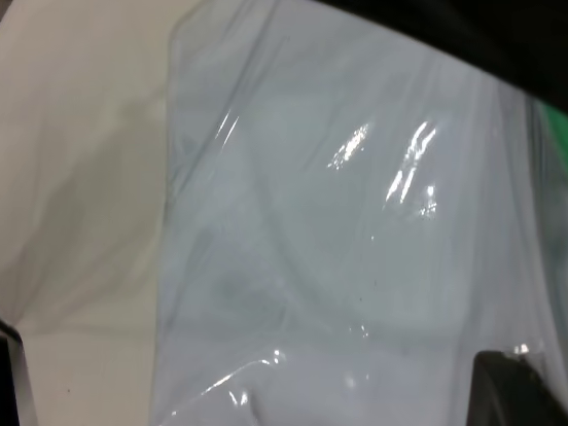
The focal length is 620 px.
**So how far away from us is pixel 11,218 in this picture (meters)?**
Roughly 0.477 m.

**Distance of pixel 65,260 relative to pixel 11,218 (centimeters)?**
Best guess: 11.4 cm.

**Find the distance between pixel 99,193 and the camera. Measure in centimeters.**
Looks like 38.7 cm.

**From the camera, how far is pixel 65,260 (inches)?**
Somewhere near 15.4 in.

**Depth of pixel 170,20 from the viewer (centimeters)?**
The depth is 39.3 cm.

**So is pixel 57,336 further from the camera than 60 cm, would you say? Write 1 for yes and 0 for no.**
0

